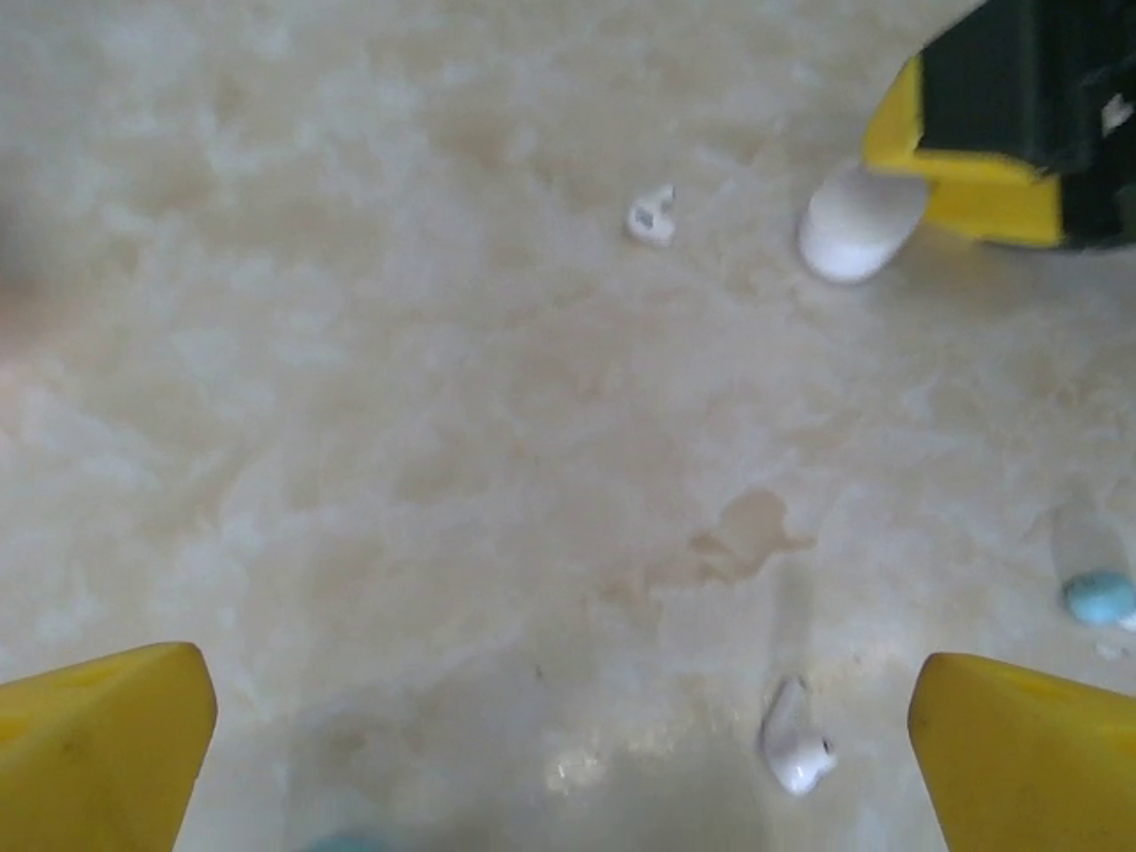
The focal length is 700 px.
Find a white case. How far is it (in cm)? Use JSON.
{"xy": [861, 220], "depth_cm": 28.5}
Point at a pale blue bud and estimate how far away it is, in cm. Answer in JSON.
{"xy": [1101, 599], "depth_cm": 23.4}
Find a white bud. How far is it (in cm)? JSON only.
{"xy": [797, 739], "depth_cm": 20.7}
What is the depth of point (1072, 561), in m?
0.252
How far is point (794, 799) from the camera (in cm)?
21.1
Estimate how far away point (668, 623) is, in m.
0.232
